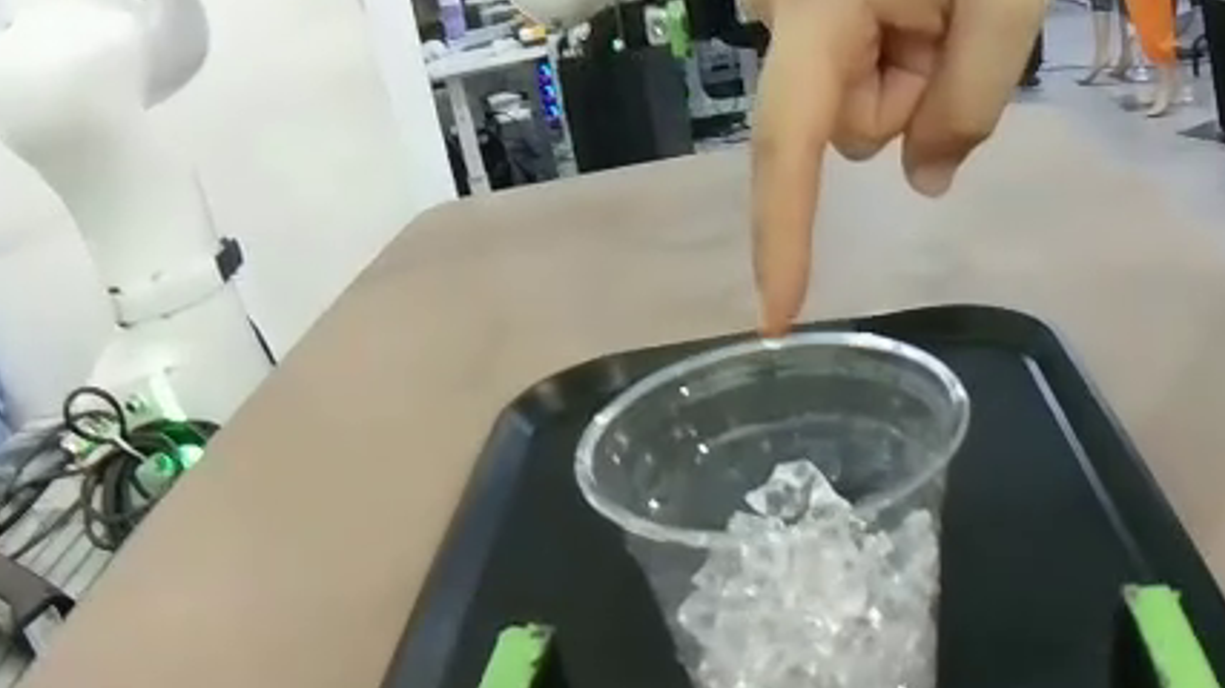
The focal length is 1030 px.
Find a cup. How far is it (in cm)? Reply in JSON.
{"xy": [767, 471], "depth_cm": 27.7}
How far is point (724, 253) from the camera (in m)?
0.666
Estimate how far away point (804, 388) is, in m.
0.271
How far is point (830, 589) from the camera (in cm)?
21.8
